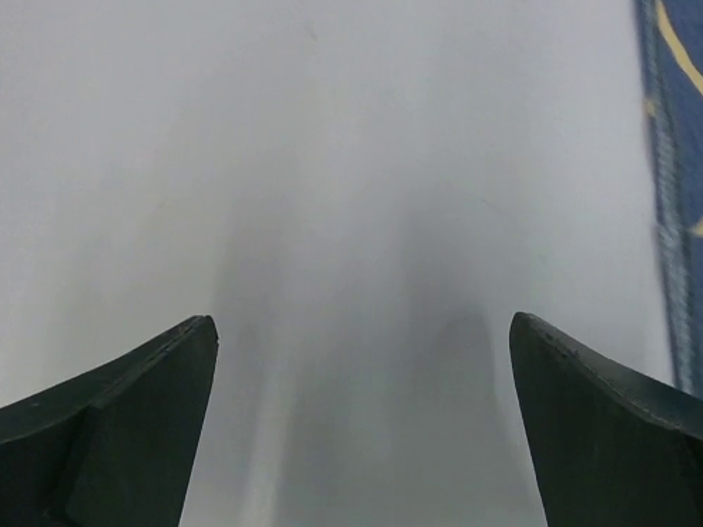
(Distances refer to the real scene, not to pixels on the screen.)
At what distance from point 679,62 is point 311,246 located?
13.7 centimetres

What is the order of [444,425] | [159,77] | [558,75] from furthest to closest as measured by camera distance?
[159,77] > [558,75] > [444,425]

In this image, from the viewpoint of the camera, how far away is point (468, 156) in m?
0.19

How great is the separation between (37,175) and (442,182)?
0.16 metres

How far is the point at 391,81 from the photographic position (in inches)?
7.88

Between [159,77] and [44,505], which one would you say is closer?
[44,505]

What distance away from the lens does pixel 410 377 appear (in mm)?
171

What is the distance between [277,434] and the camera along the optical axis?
17.4cm

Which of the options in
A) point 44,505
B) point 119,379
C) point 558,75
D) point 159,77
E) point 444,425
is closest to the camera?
point 44,505

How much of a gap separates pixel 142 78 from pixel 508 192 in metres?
0.15

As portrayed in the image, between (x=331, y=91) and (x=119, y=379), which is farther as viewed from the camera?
(x=331, y=91)

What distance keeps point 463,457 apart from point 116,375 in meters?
0.10

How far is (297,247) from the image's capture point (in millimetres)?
190

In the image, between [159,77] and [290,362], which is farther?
[159,77]

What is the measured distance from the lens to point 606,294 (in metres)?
0.17

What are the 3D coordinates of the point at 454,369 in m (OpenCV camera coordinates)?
(0.032, 0.033, 0.170)

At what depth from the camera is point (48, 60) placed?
9.18 inches

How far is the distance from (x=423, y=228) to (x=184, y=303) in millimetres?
86

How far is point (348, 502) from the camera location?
0.17 m

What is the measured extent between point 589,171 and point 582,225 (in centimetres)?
1.9

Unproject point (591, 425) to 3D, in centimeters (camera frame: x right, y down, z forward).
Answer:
(4.2, 2.8, 9.6)

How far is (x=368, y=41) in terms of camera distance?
0.21 m

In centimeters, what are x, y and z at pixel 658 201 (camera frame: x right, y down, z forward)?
(9.7, -2.0, 17.2)
